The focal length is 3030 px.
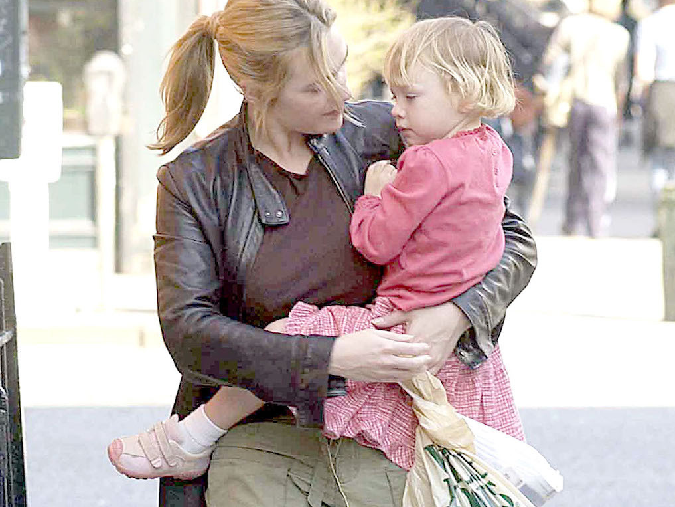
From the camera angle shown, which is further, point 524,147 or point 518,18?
point 518,18

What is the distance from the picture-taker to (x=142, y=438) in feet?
19.9

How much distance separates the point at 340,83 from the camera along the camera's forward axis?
569 centimetres

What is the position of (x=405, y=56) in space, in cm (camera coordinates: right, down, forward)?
(13, -37, 573)

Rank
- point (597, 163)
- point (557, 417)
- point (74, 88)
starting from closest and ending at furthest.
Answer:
point (557, 417) → point (597, 163) → point (74, 88)

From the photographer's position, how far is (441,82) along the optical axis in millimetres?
5693

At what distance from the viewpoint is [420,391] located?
565cm

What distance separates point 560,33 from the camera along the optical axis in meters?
26.8

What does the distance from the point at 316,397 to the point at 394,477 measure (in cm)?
45

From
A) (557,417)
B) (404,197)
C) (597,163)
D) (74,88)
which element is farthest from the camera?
(74,88)

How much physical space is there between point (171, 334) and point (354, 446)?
1.47 ft

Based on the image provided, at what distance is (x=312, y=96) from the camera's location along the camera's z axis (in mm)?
5706

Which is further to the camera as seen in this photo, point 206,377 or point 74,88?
point 74,88

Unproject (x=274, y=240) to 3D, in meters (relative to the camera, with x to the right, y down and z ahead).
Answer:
(-0.12, -0.02, 5.79)

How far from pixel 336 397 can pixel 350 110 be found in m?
0.81

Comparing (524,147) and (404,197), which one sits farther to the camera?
(524,147)

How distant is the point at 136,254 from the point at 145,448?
17.2m

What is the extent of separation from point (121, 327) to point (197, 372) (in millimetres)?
12604

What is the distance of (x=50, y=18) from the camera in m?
31.0

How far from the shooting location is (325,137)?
19.8ft

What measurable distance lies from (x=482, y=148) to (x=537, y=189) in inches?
961

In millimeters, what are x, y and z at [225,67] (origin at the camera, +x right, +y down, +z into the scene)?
(-216, -360, 5869)

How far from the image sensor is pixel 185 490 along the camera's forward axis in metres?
6.08
